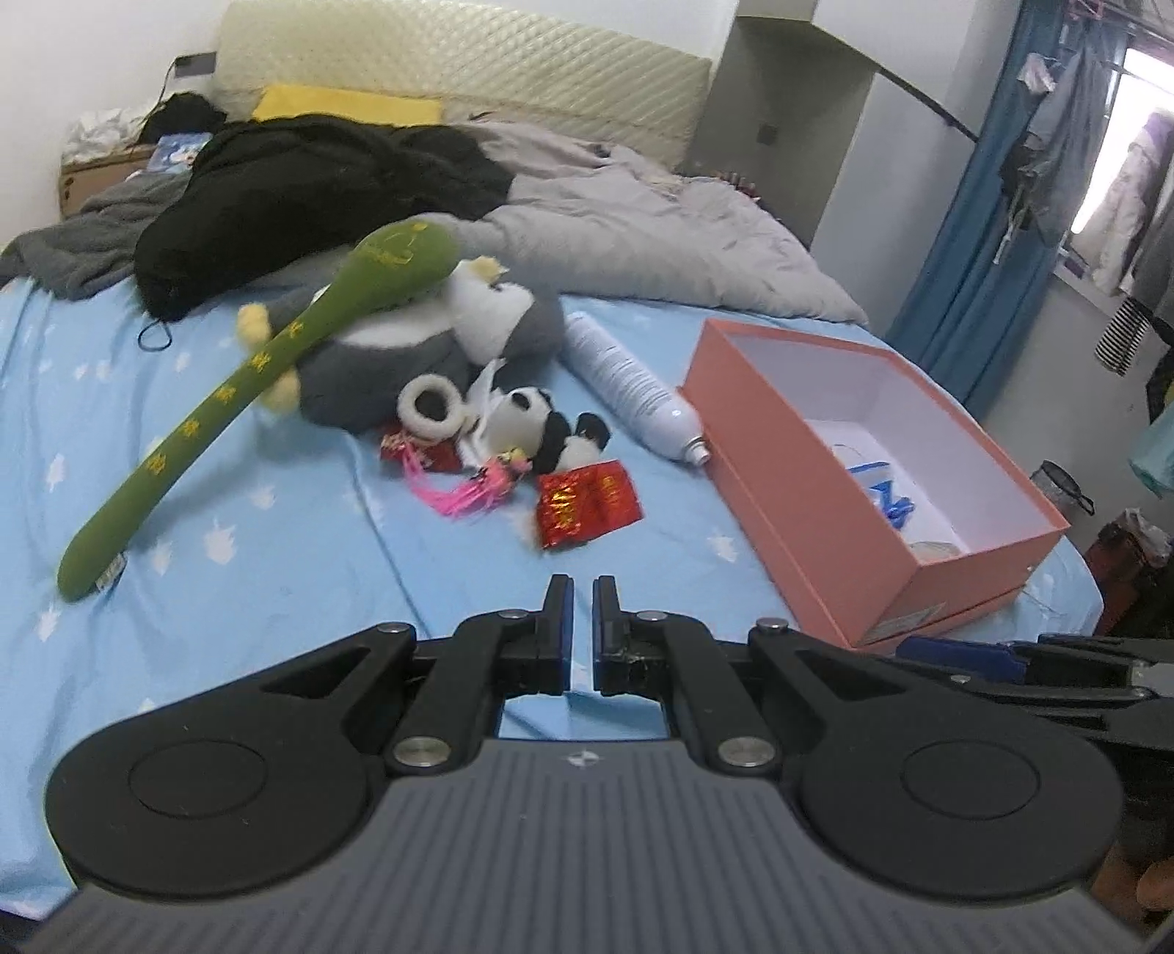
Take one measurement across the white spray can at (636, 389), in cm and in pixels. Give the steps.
True span ≈ 5.3 cm
Opposite edges: (615, 412), (651, 373)
Span in pixels = √((651 - 615)² + (412 - 373)²) = 53 px
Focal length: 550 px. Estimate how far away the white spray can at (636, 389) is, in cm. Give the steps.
Distance = focal length × true span / span in pixels = 550 × 5.3 / 53 = 55.0 cm
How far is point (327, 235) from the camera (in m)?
0.580
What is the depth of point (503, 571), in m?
0.373
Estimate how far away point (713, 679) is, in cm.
8.0
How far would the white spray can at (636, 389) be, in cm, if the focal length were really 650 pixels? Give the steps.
Distance = focal length × true span / span in pixels = 650 × 5.3 / 53 = 65.0 cm
